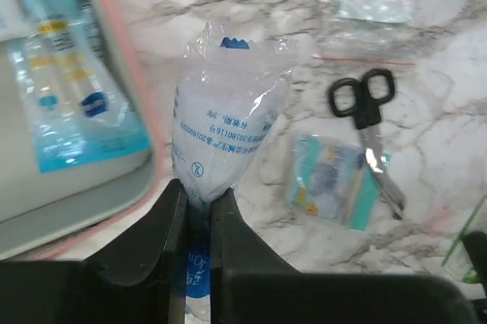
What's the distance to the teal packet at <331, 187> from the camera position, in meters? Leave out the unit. 0.351
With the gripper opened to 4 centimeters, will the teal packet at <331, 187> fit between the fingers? no
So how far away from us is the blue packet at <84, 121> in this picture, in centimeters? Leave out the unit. 29.1
